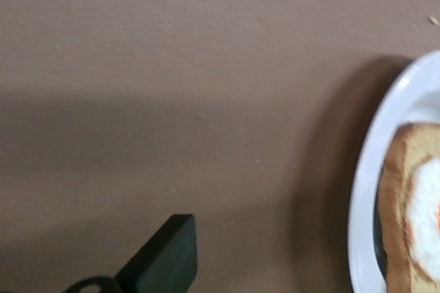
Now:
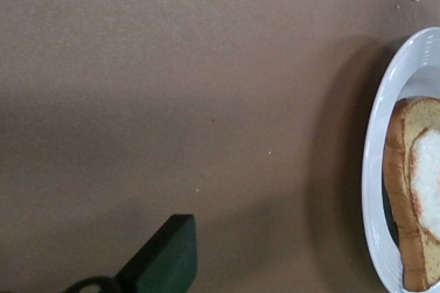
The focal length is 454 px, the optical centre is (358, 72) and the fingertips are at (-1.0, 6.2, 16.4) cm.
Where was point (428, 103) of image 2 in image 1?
[436, 130]
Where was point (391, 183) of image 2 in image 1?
[385, 209]
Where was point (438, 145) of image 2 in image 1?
out of view
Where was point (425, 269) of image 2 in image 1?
out of view
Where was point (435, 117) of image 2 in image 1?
out of view
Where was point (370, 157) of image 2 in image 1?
[363, 176]
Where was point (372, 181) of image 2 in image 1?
[363, 203]
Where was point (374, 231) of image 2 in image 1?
[358, 258]
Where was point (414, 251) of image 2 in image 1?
[402, 285]
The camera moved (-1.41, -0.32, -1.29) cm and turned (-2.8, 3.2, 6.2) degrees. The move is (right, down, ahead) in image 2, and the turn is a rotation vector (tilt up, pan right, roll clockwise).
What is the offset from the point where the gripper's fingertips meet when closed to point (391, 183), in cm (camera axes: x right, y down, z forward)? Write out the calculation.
Same point in image 1: (385, 209)
Lens distortion: small
Corrected for the turn = (385, 209) rotated by (2.8, -3.2, -6.2) degrees = (373, 183)
Disparity in x = 373 − 391 = -18 px
Pixels from centre = 373 − 358 = 15 px
Depth = (focal length × move right − pixels from centre × move ahead) ÷ disparity = (454 × (-1.41) − 15 × (-1.29)) ÷ (-18) = (-640.14 − (-19.35)) ÷ (-18) = -620.79 ÷ (-18) = 34.5 cm
Right of the camera = (x − centre x) × depth ÷ focal length = (391 − 358) × 34.5 ÷ 454 = 2.5 cm
Down from the camera = (y − centre y) × depth ÷ focal length = (183 − 72) × 34.5 ÷ 454 = 8.4 cm
From the fingertips = (right, down, depth) − fingertips = (2.5, 8.4, 34.5) − (-1.0, 6.2, 16.4) = (3.5, 2.2, 18.1) cm
Between the fingers? no
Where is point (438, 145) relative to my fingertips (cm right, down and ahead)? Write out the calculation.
Same point in image 1: out of view, so can't triangulate
Depth ≈ 36.5 cm
Right of the camera = (x − centre x) × depth ÷ focal length = (438 − 358) × 36.5 ÷ 454 = 6.4 cm
Down from the camera = (y − centre y) × depth ÷ focal length = (145 − 72) × 36.5 ÷ 454 = 5.9 cm
From the fingertips = (right, down, depth) − fingertips = (6.4, 5.9, 36.5) − (-1.0, 6.2, 16.4) = (7.4, -0.3, 20.1) cm
Between the fingers? no
